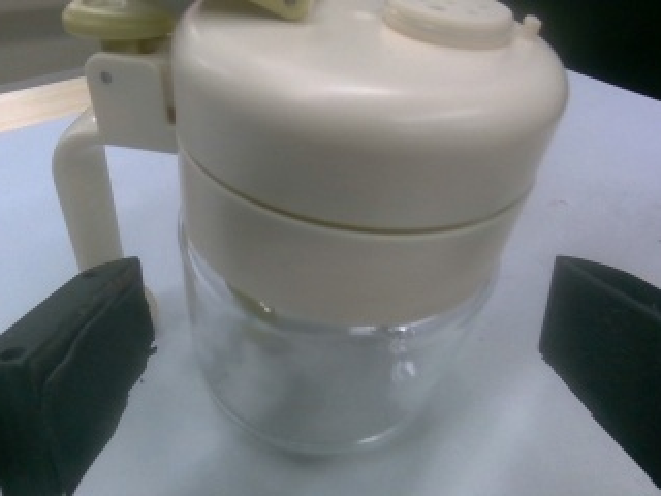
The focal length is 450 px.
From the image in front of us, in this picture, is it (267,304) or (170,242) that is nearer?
(267,304)

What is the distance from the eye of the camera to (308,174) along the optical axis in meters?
0.07

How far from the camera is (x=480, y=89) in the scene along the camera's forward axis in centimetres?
7.4

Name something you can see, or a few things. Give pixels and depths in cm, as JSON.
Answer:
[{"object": "jar", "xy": [348, 257], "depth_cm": 8.0}]

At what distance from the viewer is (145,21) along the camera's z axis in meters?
0.09

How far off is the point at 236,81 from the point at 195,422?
4.44 inches

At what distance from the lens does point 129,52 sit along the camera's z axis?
8.9 centimetres

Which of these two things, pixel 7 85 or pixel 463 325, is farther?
pixel 7 85

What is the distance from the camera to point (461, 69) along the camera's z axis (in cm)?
7.8

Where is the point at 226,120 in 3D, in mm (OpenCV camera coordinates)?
(-17, -21, 72)

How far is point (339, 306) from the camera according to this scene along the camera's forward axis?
0.09 m

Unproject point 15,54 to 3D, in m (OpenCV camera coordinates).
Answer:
(-0.829, -0.509, 1.116)

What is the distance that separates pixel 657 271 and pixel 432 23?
0.692ft

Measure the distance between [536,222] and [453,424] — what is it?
0.14 metres

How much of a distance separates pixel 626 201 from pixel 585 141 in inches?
2.72

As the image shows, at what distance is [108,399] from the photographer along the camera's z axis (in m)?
0.07

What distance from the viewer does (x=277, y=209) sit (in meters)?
0.08

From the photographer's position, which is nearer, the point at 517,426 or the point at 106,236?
the point at 106,236
